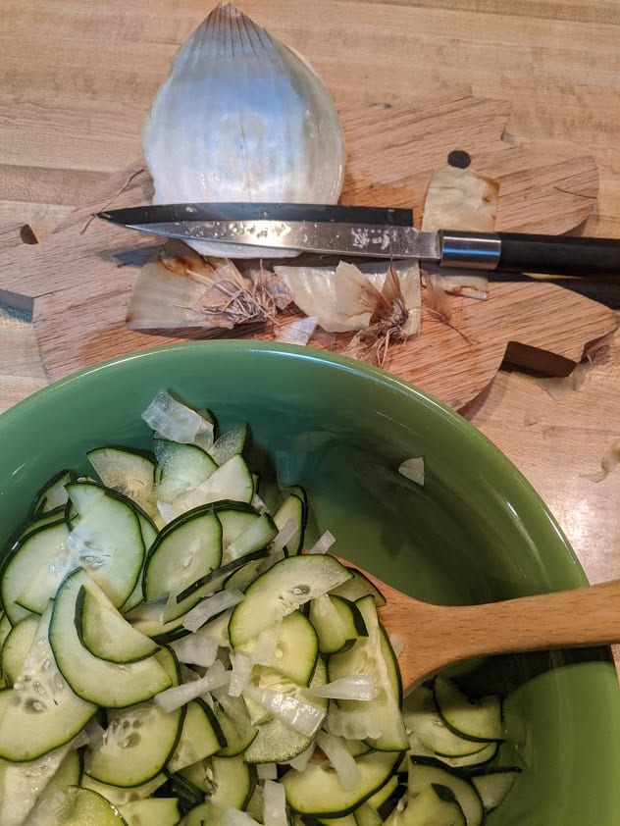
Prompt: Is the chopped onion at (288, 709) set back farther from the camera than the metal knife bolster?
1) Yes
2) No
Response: 2

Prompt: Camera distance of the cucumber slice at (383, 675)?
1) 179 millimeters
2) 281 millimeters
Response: 2

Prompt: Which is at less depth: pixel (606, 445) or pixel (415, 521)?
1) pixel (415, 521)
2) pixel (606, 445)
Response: 1

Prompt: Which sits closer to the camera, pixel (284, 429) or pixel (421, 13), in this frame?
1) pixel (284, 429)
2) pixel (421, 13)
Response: 1

